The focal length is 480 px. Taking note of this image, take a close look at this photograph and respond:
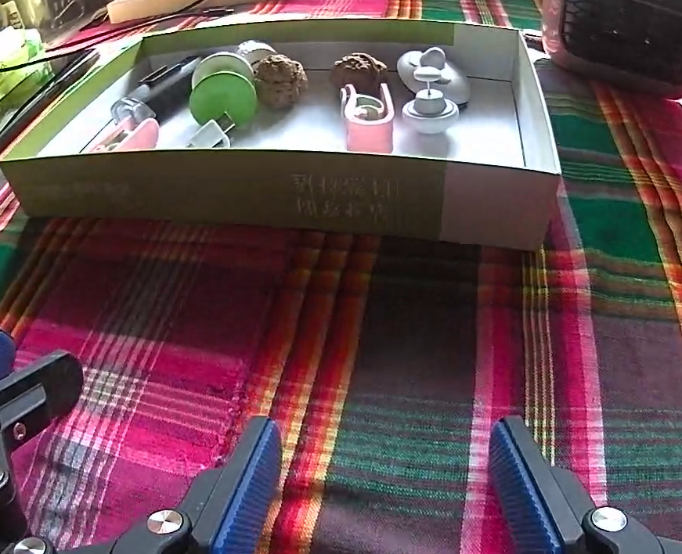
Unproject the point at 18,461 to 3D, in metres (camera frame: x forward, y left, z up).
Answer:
(0.124, 0.108, -0.058)

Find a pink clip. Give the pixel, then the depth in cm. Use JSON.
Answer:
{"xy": [367, 122], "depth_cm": 19.6}

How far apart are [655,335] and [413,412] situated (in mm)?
88

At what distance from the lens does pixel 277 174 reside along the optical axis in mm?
161

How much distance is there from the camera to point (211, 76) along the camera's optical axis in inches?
8.35

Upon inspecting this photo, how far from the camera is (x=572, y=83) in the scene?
10.21 inches

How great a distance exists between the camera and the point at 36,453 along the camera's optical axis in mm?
126

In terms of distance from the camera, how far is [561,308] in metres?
0.147

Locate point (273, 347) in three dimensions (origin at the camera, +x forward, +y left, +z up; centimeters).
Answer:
(14.7, 2.1, -2.1)

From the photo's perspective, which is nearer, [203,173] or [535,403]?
[535,403]

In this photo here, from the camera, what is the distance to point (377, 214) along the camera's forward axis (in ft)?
0.546

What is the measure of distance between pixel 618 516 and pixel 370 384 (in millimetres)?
80

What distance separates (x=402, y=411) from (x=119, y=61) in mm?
267

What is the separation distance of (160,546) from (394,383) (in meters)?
0.083

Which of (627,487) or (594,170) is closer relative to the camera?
(627,487)

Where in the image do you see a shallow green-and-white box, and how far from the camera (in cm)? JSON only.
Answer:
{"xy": [229, 188], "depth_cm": 17.0}

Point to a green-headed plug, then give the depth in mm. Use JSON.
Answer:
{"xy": [222, 95], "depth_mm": 220}

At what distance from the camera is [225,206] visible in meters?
0.177

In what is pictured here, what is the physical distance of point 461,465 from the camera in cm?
11.7

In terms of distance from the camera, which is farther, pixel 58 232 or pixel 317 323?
pixel 58 232
